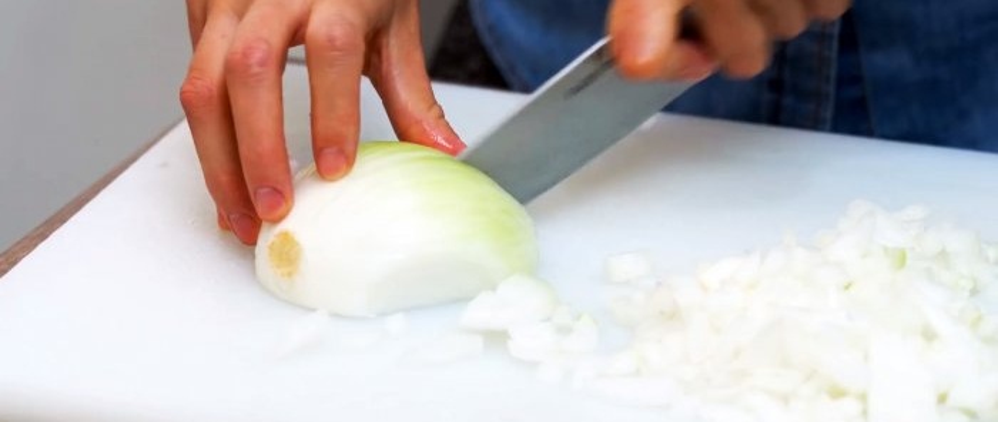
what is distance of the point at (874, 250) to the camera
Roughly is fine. Approximately 64 centimetres
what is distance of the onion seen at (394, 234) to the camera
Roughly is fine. Approximately 63 centimetres
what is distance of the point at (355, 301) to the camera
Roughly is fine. Approximately 64 centimetres
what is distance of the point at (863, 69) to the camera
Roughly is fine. Approximately 81 centimetres
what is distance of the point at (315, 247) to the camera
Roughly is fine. Approximately 64 centimetres
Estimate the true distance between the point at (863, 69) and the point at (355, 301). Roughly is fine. Approximately 27 centimetres
